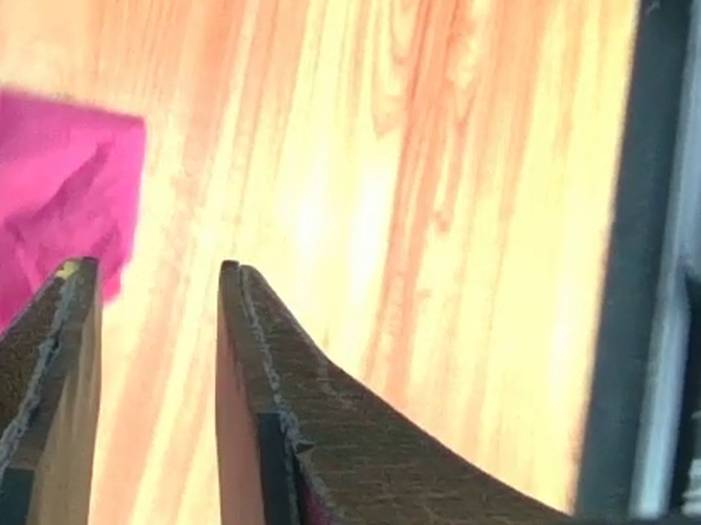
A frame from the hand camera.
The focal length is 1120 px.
Determine whether pixel (x=138, y=148) or pixel (x=586, y=181) is closer to the camera.

pixel (x=138, y=148)

Along the viewing direction, how far away is pixel (x=124, y=129)?

26 cm

Please tell me whether pixel (x=603, y=326) or pixel (x=124, y=429) is farther from the camera.

pixel (x=603, y=326)

